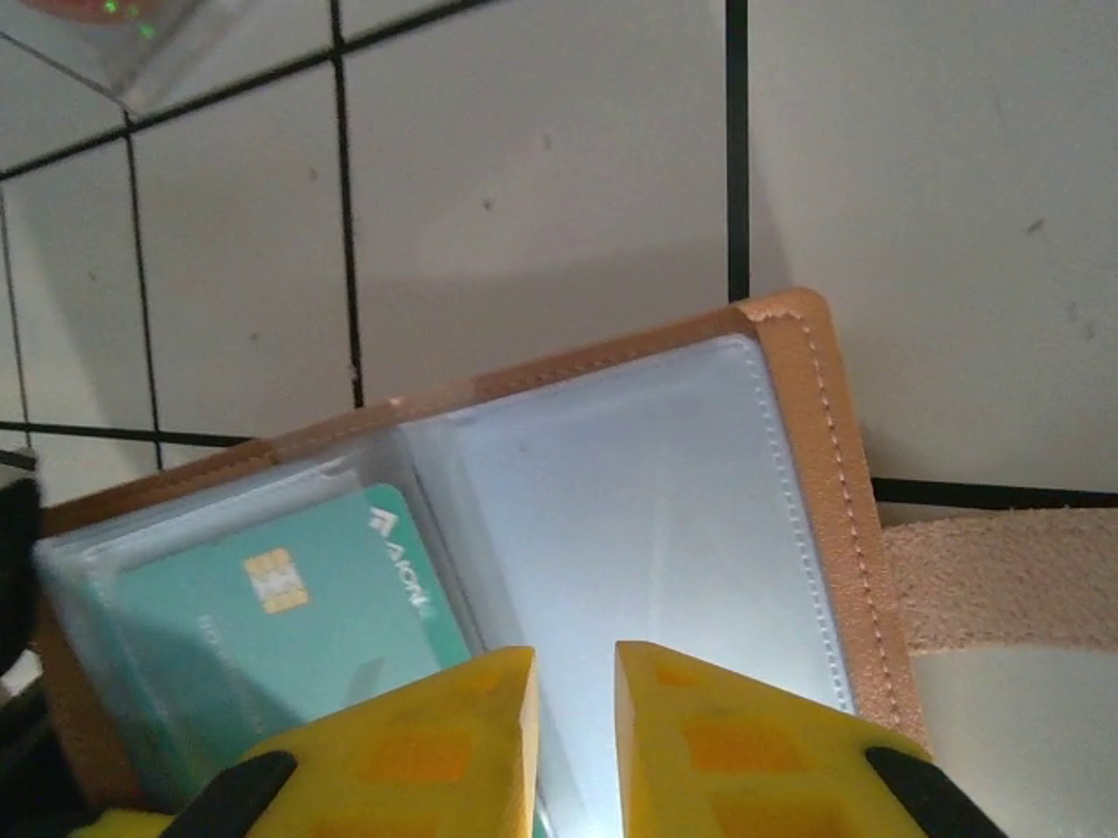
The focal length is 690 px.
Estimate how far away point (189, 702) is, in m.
0.13
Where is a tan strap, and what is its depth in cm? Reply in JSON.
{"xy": [1003, 576], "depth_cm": 10.7}
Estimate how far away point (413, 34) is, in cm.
15.6
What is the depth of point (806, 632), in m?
0.12
